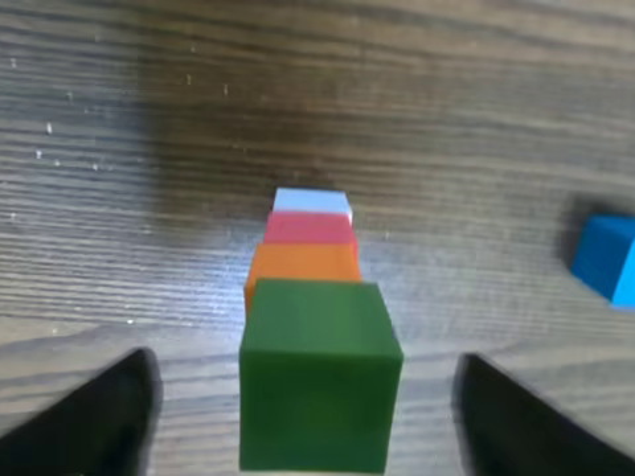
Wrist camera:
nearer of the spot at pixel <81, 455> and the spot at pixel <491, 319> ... The spot at pixel <81, 455>
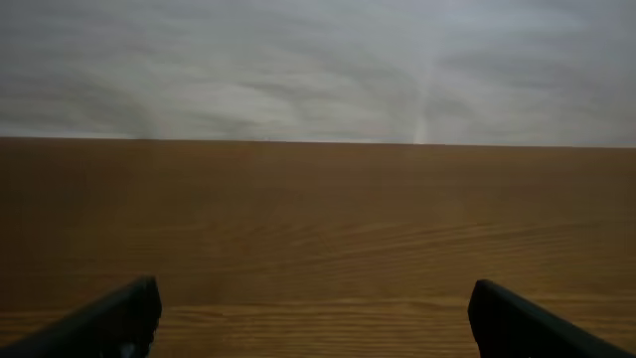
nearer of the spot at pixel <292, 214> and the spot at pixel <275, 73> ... The spot at pixel <292, 214>
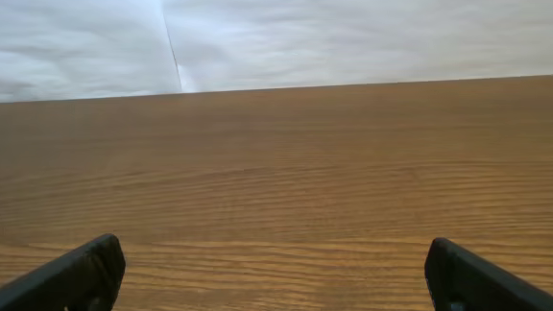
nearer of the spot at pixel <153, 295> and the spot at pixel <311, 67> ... The spot at pixel <153, 295>
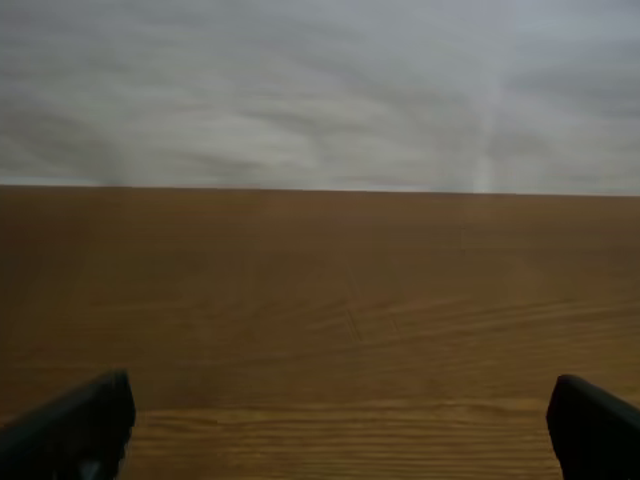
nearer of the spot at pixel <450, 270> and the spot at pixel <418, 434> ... The spot at pixel <418, 434>
